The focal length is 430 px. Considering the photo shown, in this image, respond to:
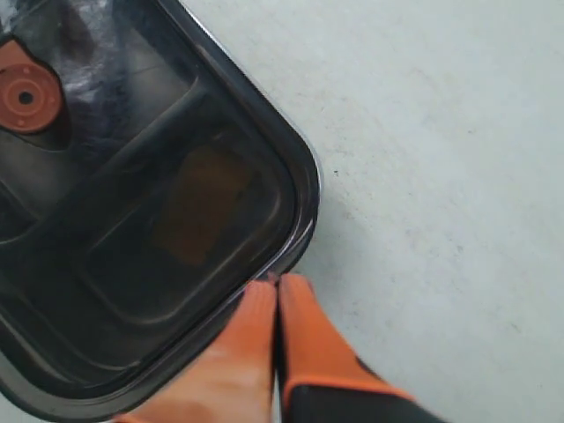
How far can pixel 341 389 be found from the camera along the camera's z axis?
2.66 inches

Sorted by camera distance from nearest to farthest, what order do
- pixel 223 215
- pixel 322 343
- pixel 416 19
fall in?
pixel 322 343 < pixel 223 215 < pixel 416 19

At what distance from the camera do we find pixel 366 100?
0.28m

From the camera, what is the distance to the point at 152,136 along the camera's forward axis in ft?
0.83

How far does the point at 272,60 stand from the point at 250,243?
0.12 meters

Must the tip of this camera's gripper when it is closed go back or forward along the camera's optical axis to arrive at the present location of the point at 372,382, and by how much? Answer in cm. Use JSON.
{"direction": "back", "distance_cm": 5.0}

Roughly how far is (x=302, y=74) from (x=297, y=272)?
124mm

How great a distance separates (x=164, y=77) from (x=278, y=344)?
19.8cm

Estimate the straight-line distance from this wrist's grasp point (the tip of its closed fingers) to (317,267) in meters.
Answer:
0.15

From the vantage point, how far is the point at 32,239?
0.804ft

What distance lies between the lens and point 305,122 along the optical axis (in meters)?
0.27

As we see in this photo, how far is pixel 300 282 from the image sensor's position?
0.11m

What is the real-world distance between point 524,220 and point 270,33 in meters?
0.20

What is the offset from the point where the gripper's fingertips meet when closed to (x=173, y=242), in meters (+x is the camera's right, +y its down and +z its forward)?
(-0.061, -0.004, 0.129)

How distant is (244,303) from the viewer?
98 millimetres

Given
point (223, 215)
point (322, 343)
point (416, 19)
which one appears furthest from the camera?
point (416, 19)

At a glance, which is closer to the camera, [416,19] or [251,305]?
[251,305]

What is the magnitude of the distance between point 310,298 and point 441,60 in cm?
23.5

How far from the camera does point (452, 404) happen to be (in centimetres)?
26.5

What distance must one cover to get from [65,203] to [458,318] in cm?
24.3

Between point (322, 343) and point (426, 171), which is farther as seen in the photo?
point (426, 171)

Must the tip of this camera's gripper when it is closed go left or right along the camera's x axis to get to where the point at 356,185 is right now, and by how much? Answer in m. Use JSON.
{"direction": "right", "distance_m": 0.048}

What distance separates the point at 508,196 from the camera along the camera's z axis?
0.916ft

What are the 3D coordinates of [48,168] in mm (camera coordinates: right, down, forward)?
(-133, -14, 250)

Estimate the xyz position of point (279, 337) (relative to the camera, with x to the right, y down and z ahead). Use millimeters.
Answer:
(0, 33, 99)

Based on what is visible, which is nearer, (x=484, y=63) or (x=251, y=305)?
(x=251, y=305)

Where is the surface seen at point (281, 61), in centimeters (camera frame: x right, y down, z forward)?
(0.0, -8.3, 27.4)
